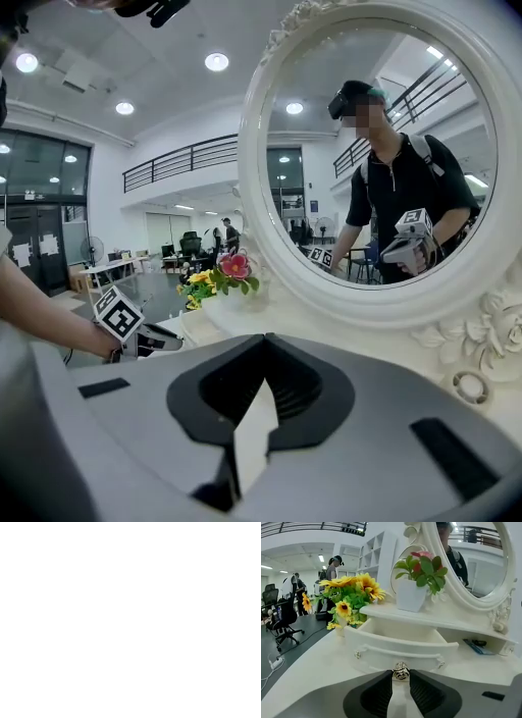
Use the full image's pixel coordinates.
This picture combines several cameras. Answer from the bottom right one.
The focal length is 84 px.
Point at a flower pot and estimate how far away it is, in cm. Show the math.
Pixel: (411, 595)
Edges: (397, 592), (425, 599)
Span in the image = √((425 - 397)² + (599 - 592)²) = 29 px
Actual span ≈ 6.5 cm
Depth = focal length × actual span / span in the image = 84 × 6.5 / 29 = 18.8 cm
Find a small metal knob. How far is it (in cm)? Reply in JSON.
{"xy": [401, 672], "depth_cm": 10.7}
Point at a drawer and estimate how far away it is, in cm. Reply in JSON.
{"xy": [389, 652], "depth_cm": 10.6}
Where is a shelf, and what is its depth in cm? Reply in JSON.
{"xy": [445, 620], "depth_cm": 19.0}
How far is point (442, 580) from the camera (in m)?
0.16
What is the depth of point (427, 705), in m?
0.06
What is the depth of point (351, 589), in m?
0.17
